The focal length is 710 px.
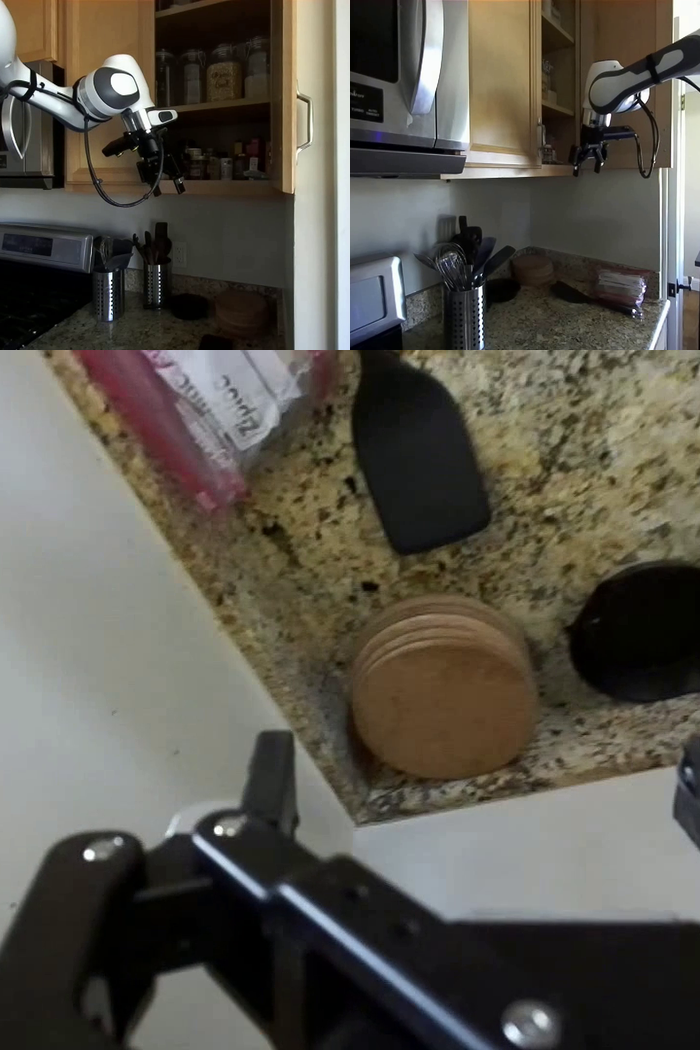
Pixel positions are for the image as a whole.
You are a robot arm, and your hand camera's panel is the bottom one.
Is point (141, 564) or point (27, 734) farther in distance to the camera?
point (141, 564)

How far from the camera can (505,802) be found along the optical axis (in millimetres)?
728

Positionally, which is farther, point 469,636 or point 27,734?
point 469,636

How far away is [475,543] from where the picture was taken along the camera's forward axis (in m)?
0.648

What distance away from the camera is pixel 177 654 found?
0.548 meters

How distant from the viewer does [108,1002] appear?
87mm

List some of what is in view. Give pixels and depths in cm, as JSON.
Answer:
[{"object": "granite counter", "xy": [605, 458], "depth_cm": 58.6}, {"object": "plastic bag", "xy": [216, 408], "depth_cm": 51.6}, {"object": "black spatula", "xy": [417, 458], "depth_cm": 59.3}]

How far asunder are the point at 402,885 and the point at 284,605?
30.1 centimetres

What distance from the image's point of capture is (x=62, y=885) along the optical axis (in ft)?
0.326

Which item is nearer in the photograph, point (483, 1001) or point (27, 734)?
point (483, 1001)

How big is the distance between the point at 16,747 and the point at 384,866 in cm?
43.4

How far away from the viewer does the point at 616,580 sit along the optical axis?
2.110 feet

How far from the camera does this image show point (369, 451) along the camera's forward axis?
597mm

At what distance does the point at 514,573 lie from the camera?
2.180 ft

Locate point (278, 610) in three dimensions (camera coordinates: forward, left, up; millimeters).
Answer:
(679, 69, 86)

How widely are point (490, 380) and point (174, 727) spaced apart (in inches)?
14.30

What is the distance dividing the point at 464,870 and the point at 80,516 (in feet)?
1.524

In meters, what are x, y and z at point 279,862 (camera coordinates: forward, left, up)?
(0.104, 0.010, -0.024)
